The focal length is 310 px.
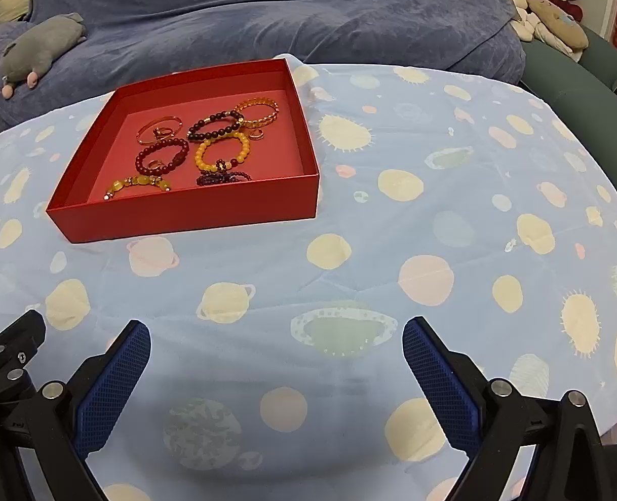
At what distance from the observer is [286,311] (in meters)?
0.218

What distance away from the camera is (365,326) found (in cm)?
21.3

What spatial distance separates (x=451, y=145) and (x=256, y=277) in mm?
275

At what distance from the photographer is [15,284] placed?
212 millimetres

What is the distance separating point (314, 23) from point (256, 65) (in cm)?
58.4

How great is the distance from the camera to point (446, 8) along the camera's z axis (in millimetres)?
815

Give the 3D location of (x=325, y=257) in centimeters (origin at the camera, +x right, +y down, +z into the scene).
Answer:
(1.3, 0.6, 24.4)

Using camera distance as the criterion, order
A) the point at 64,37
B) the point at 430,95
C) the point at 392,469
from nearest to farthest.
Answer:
the point at 392,469, the point at 430,95, the point at 64,37

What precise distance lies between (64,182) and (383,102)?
0.397 metres

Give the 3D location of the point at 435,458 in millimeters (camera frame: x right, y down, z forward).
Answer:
(86, 135, 159)

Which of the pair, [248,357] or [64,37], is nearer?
[248,357]

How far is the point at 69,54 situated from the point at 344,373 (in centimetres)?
129.4

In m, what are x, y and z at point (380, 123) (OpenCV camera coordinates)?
(0.090, -0.153, 0.354)

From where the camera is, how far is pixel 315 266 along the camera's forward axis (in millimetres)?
239

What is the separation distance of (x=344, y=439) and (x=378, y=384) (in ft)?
0.140

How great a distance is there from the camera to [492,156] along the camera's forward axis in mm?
328

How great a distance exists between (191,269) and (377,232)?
154 millimetres

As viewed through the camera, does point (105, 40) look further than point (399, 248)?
Yes

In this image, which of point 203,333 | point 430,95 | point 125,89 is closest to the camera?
point 203,333

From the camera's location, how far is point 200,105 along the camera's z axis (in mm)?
371

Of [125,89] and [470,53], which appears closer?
[125,89]

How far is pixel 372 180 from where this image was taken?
11.62 inches

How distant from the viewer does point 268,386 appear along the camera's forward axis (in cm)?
18.8
